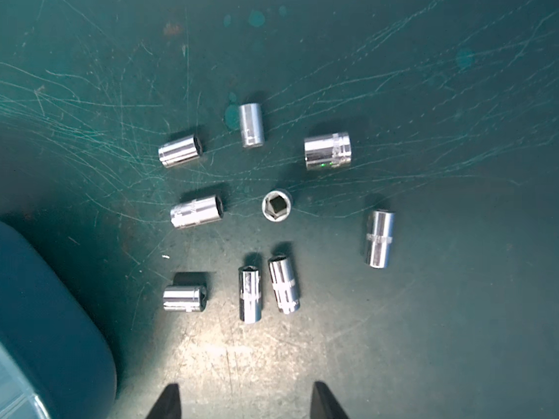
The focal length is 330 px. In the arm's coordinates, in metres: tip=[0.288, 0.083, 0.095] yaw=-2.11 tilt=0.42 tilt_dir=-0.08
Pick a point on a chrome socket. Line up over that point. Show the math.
Chrome socket: at (197, 212)
Spot straight below the gripper: (277, 311)
Gap right in the image ≈ -0.042 m
Gap up in the image ≈ 0.051 m
Image right, in the arm's axes = (cos(yaw), sin(yaw)) = (cos(-2.11), sin(-2.11)) = (-0.513, -0.858)
Image up, in the arm's axes = (-sin(yaw), cos(yaw)) = (0.858, -0.513)
Move = gap right × image right + gap up × image up = -0.042 × (-0.513, -0.858) + 0.051 × (0.858, -0.513) = (0.065, 0.010) m
Goal = tip + move = (0.288, 0.083) + (0.065, 0.010) = (0.353, 0.093) m
Distance to move = √(0.065² + 0.010²) = 0.066 m
Lined up before moving (within 0.02 m)? 0.066 ≥ 0.02, so no
